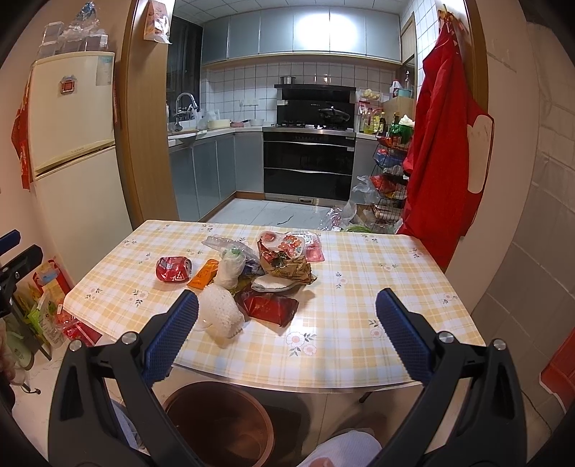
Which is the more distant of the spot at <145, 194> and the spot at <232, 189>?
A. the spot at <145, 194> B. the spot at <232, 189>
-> B
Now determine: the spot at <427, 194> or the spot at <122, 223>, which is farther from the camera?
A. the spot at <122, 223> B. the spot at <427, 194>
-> A
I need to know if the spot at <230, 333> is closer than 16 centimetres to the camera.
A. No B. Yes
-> A
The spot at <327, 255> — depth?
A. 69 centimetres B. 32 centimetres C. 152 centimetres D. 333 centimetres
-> A
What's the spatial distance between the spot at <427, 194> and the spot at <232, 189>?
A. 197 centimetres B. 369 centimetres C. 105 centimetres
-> A
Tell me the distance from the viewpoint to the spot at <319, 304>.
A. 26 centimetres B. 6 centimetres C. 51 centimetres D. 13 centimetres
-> C
